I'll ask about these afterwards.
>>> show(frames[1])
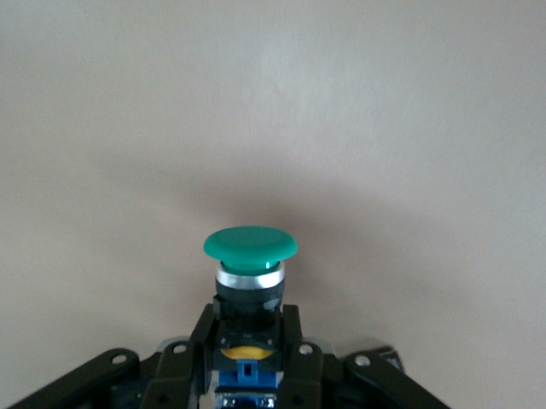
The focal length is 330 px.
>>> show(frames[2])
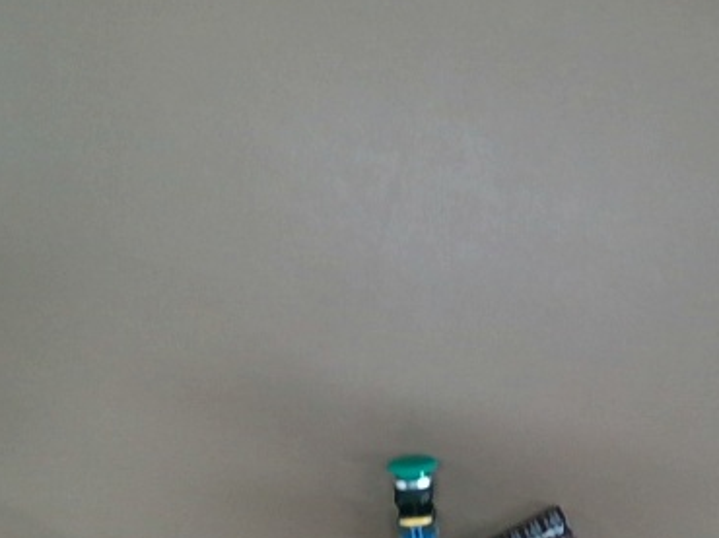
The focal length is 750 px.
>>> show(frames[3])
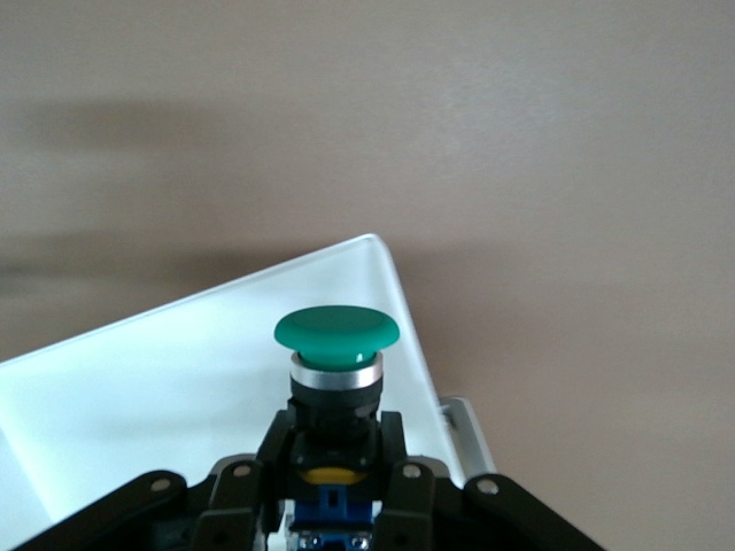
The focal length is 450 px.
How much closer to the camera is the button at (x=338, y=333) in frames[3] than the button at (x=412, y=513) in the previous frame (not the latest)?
40.4 cm.

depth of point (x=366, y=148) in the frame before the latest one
57.9 cm.

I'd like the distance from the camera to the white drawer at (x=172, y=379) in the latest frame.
26.4 cm.

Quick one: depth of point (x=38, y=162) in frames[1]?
25.1 cm.

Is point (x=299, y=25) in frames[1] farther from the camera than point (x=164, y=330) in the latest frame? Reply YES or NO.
NO.

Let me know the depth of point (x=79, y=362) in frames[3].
26.4 cm.

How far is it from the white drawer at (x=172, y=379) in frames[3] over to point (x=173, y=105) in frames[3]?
18.3 cm.

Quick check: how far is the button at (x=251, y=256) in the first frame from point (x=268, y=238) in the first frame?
1.7 cm.

